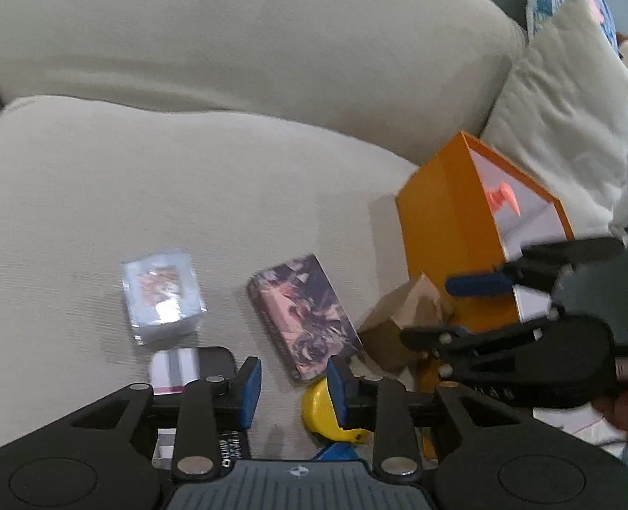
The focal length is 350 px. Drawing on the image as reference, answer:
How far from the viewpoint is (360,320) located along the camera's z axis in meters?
0.287

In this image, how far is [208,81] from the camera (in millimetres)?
336

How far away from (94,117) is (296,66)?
0.705 feet

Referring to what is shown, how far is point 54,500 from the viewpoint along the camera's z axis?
3.8 cm

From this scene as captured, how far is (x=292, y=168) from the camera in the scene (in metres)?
0.337

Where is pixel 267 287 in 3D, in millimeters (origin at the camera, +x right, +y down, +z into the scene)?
(-31, 22, 238)

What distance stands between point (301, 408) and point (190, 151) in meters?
0.235

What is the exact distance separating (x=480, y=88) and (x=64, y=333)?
54.3cm

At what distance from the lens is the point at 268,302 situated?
0.770ft

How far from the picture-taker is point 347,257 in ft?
1.025

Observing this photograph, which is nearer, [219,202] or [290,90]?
[219,202]

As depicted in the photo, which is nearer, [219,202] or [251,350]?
[251,350]

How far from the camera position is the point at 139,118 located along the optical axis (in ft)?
0.960

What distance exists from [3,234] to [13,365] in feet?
0.332

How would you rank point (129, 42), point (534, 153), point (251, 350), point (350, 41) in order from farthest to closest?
point (534, 153) → point (350, 41) → point (129, 42) → point (251, 350)

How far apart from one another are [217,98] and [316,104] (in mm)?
114

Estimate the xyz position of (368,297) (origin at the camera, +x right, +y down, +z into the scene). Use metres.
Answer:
(0.047, 0.036, 0.301)

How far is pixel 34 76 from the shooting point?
0.258 metres

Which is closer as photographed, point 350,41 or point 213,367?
point 213,367

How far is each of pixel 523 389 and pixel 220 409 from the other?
0.116 m

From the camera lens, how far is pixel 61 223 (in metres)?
0.215

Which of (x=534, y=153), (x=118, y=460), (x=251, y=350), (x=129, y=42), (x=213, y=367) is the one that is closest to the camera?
(x=118, y=460)

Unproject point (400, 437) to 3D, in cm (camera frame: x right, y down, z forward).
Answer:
(1.9, 4.0, 6.9)
